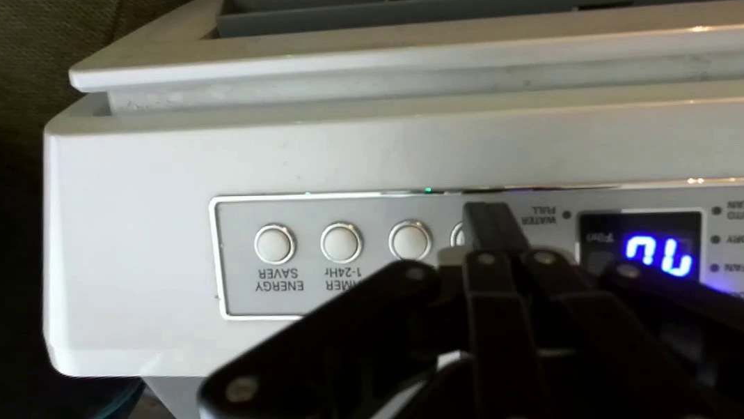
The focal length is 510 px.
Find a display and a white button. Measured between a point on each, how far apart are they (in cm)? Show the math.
Display: at (653, 238), depth: about 17.7 cm
White button: at (275, 243), depth: about 19.2 cm
Gap across the image: about 13.4 cm
Depth gap = 19.2 - 17.7 = 1.5 cm
Straight-line distance = sqrt(gap across the image^2 + depth gap^2) = sqrt(13.4^2 + 1.5^2) = 13.5 cm
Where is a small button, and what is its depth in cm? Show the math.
Location: (408, 236)
Edge pixels: (389, 240), (431, 240)
Size in the image = 431 - 389 = 42 px
Physical size: about 1.5 cm
Depth = focal length * physical size / size in the image = 510 * 1.5 / 42 = 18.2 cm
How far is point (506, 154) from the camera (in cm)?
17.8
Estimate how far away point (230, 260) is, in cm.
19.7
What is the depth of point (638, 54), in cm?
17.9
